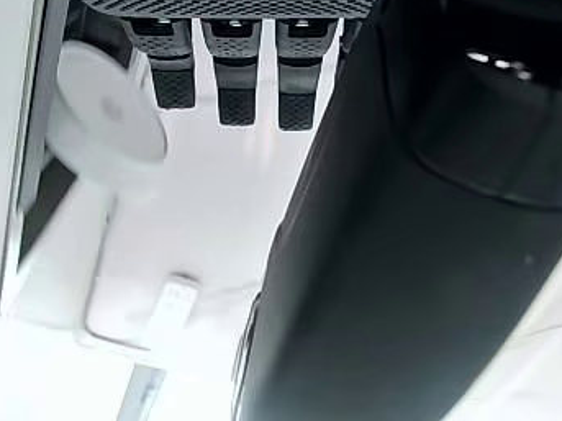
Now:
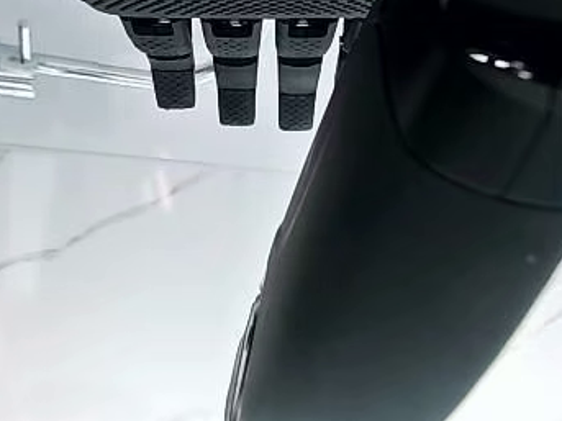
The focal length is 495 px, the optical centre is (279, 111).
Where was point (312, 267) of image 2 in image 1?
on the gripper
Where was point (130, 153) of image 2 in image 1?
hidden
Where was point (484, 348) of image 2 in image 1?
on the gripper
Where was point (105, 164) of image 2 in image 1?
hidden
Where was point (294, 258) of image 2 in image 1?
on the gripper
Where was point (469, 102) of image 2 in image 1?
on the gripper
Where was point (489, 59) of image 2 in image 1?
on the gripper
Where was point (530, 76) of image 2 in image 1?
on the gripper
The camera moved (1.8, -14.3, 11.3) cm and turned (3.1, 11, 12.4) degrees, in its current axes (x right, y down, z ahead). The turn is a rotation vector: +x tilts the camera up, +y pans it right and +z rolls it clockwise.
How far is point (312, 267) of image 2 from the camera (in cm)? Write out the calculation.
Match in image 1: it moves with the camera, so can't triangulate
Depth by eye: about 7.8 cm
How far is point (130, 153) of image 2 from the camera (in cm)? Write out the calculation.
Match in image 1: hidden, so can't triangulate
Depth by eye: about 55.4 cm
